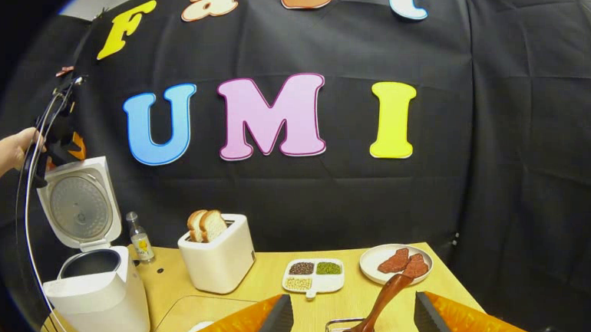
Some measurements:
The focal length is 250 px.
I'm trying to figure out if the brown wooden spoon @ <383, 297> or pixel <442, 228> is closer to the camera. Which?
=> the brown wooden spoon @ <383, 297>
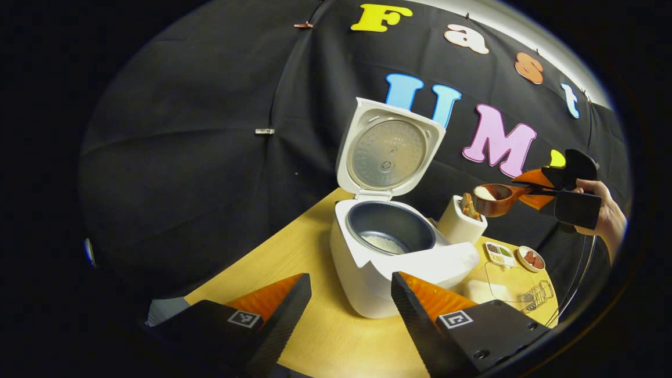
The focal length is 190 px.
I'm trying to figure out if pixel <427, 90> or the chopstick holder @ <461, 221> is closer to the camera. Which?
=> the chopstick holder @ <461, 221>
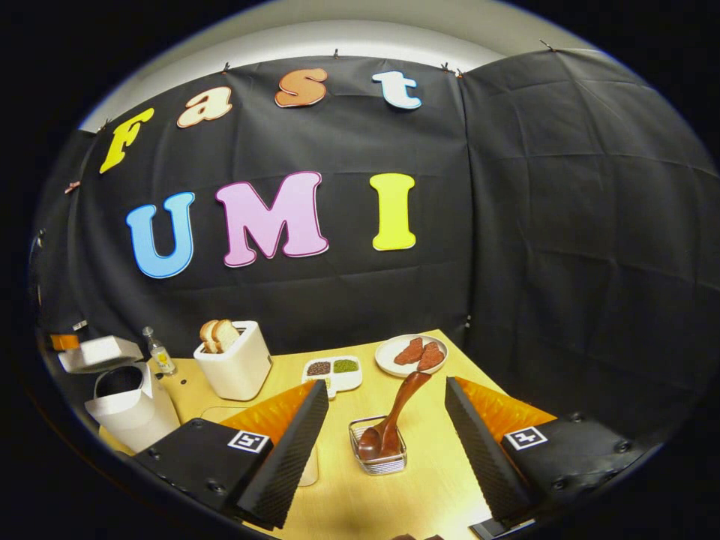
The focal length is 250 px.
I'm trying to figure out if pixel <346, 342> or pixel <313, 172> is closer to the camera. Which?
=> pixel <313, 172>
